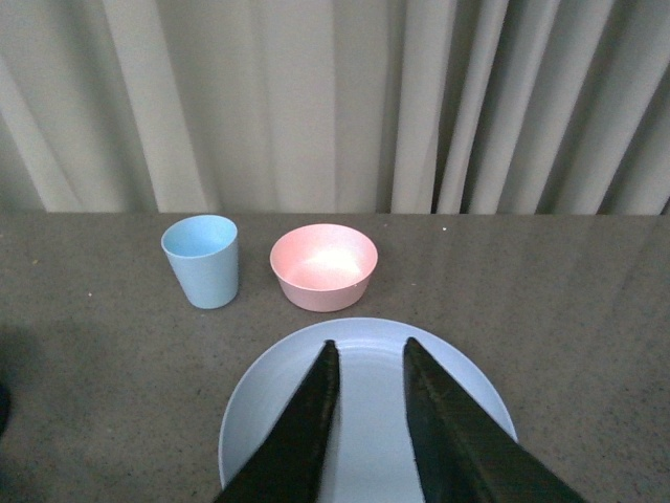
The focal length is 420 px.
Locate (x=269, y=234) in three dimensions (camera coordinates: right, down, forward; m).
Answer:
(-0.092, -0.031, 0.587)

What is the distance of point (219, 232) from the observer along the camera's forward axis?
46.6 centimetres

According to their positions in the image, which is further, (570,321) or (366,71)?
(366,71)

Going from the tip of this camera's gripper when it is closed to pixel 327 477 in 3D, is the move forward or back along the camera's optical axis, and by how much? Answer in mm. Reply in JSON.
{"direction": "back", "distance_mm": 23}

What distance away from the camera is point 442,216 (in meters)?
0.63

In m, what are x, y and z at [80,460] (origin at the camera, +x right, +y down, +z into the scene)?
(-0.202, 0.161, 0.326)

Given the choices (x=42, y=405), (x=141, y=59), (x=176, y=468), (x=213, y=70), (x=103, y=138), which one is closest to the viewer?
(x=176, y=468)

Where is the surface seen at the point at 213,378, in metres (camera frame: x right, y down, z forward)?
(-0.114, 0.114, 0.389)

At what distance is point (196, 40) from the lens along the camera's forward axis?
19.51 inches

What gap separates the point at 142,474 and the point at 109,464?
0.097ft

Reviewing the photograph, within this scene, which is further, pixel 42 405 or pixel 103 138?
pixel 103 138

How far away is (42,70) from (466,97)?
0.52 meters

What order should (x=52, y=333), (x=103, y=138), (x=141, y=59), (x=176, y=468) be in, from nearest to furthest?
1. (x=176, y=468)
2. (x=52, y=333)
3. (x=141, y=59)
4. (x=103, y=138)

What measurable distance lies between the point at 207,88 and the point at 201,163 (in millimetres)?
101

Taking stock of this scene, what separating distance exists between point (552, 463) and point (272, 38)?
0.50 m

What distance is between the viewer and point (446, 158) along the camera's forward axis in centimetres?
59.1

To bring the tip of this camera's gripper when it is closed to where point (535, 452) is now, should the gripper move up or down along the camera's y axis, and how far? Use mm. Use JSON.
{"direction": "down", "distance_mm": 135}

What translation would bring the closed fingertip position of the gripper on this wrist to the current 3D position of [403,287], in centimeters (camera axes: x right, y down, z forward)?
(7.3, 1.4, 39.2)

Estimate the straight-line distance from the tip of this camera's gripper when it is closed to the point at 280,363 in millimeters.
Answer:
293

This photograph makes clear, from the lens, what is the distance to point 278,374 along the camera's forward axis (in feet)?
1.23

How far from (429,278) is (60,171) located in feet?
1.73

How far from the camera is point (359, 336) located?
403mm

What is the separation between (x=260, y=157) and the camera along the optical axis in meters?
0.60

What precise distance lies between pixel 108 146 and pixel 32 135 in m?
0.09

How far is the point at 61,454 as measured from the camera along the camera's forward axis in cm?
33.0

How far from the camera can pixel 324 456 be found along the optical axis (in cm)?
6.8

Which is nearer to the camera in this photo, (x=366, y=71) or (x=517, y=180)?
(x=366, y=71)
